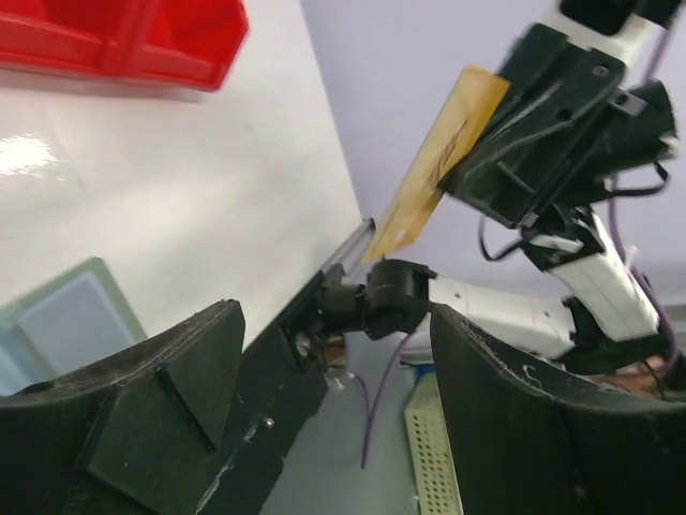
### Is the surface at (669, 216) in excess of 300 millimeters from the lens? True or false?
true

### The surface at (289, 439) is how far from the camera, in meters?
0.457 meters

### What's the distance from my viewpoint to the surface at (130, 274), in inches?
12.0 inches

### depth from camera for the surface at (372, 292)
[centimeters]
50.6 centimeters

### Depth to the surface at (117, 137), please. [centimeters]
31.3 centimeters

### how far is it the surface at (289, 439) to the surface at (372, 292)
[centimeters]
18.9 centimeters

